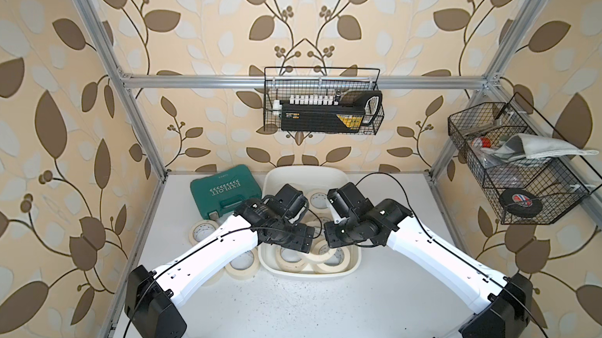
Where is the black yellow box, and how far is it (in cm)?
(356, 111), 84.9 cm
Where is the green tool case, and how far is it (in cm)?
(210, 194), 110.6 cm
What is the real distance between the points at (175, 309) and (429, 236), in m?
0.435
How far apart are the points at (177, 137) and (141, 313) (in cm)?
82.1
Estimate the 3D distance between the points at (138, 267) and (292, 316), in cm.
53.6
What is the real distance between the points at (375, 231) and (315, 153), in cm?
70.7
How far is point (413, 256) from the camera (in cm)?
51.6
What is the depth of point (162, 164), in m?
1.233
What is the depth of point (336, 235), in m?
0.703
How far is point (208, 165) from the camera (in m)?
1.240
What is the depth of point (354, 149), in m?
1.182
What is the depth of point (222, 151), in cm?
117.9
